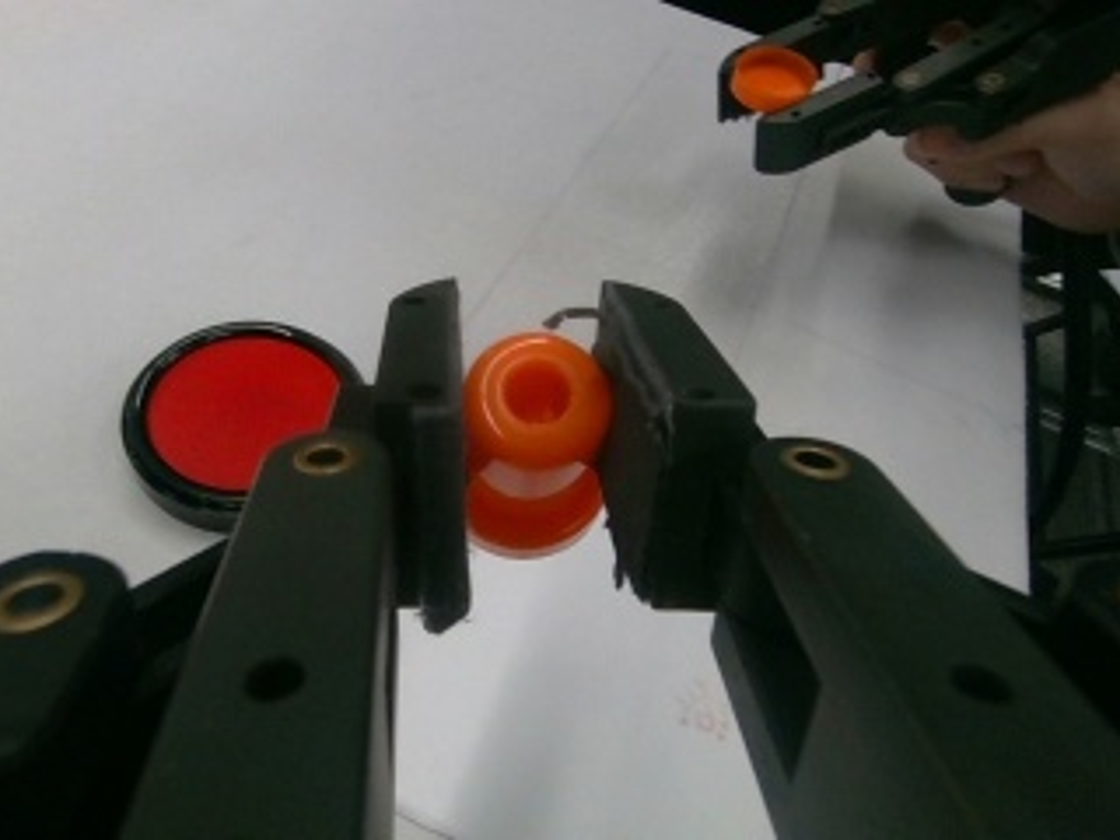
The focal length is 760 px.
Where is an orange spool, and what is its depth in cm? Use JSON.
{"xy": [533, 379], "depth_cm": 10.2}
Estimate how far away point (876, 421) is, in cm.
27.2
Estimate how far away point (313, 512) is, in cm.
6.7
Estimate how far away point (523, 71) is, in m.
0.38
